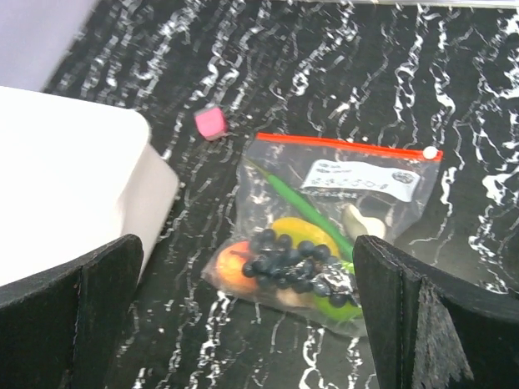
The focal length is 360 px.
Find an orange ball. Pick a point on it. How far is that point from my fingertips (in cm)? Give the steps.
Where the fingertips would meet: at (246, 241), depth: about 14.9 cm
Orange ball: at (235, 281), depth: about 43.2 cm
Forward = object depth - fingertip depth = 43.2 - 14.9 = 28.3 cm
Right of the fingertips: about -2.9 cm
Down from the fingertips: about 8.0 cm
Straight-line distance = sqrt(forward^2 + right^2 + down^2) = sqrt(28.3^2 + (-2.9)^2 + 8.0^2) = 29.6 cm
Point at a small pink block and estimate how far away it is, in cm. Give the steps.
Pixel: (210, 121)
Edge pixels: (197, 128), (225, 119)
Apparent size = sqrt((225 - 197)^2 + (128 - 119)^2) = 29 px
True size: about 4.8 cm
Distance from the camera = focal length * true size / apparent size = 360 * 4.8 / 29 = 59.6 cm
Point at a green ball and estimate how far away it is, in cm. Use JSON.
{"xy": [343, 313], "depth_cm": 38.1}
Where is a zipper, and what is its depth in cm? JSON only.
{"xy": [387, 152], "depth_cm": 49.5}
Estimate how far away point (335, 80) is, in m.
0.563
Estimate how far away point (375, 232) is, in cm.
45.9
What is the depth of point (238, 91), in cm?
61.2
